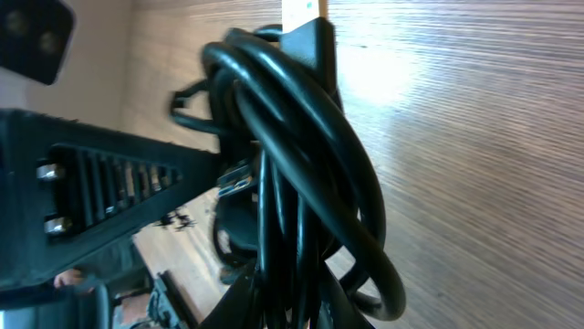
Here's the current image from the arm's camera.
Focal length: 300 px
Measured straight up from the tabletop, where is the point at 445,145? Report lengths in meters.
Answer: 0.000 m.
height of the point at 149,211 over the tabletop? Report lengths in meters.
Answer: 0.184 m.
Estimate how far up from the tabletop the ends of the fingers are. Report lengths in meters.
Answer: 0.162 m.
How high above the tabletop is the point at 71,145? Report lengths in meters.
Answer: 0.208 m.
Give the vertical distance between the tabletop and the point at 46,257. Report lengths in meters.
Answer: 0.216 m.
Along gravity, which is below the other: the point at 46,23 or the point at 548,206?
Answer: The point at 548,206.
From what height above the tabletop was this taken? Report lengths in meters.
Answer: 0.227 m.
